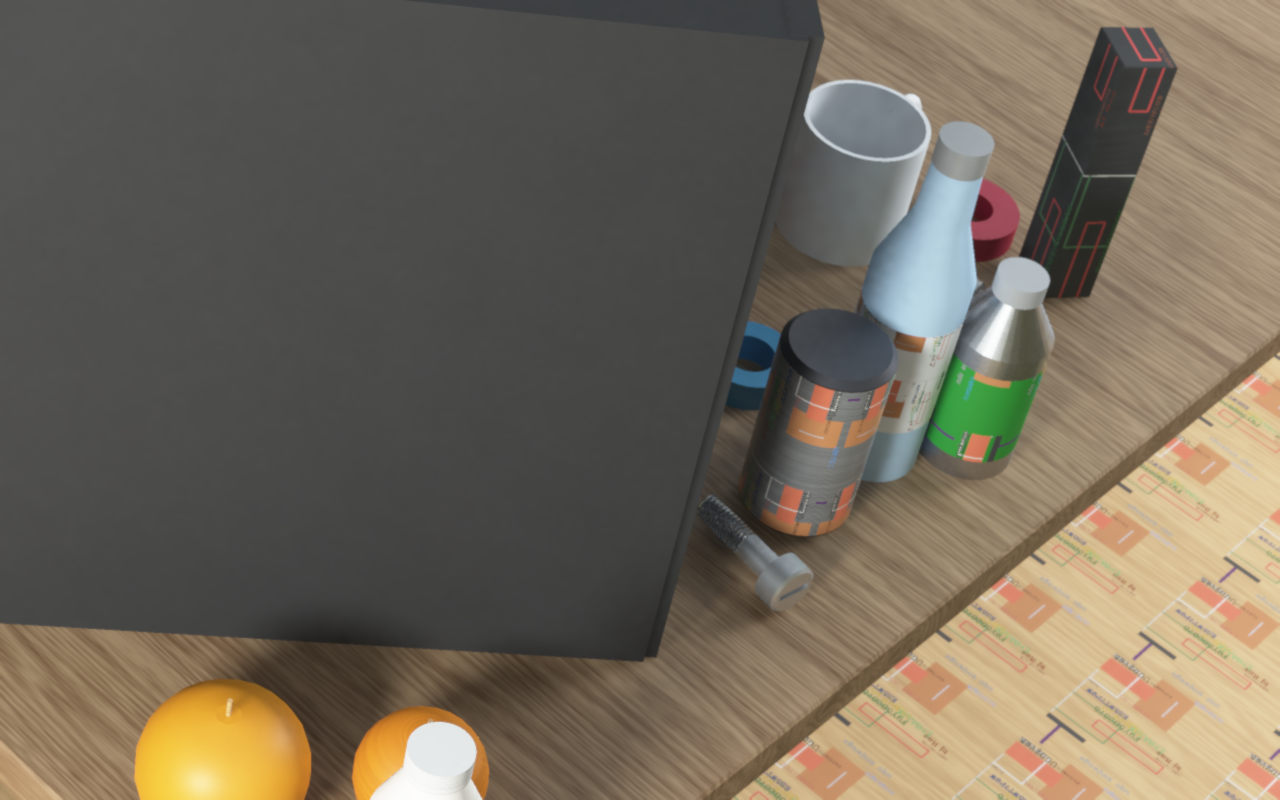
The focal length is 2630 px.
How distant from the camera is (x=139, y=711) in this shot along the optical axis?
1321mm

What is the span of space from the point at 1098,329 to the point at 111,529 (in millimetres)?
675

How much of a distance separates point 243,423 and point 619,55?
0.904ft

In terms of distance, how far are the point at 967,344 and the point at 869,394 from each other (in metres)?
0.103

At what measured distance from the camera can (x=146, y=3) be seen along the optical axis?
1.091 m

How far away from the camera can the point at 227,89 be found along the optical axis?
112.4 cm

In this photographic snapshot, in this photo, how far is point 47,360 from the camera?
1224 millimetres

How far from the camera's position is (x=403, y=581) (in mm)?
1346

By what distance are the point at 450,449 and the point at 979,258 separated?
534 millimetres

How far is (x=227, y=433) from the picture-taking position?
1.265 m

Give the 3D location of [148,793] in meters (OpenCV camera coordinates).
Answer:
(-0.230, 0.184, 1.231)

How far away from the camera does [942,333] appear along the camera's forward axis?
146.1cm

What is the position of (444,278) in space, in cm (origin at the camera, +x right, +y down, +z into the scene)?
(-9.0, -5.6, 120.7)

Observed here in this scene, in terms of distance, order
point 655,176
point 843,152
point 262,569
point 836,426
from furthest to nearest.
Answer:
point 843,152
point 836,426
point 262,569
point 655,176

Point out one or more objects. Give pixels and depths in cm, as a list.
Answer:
- bolt [771, 569]: 143.2 cm

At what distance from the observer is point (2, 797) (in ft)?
6.914

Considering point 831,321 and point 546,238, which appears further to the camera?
point 831,321

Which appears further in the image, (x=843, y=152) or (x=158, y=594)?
(x=843, y=152)
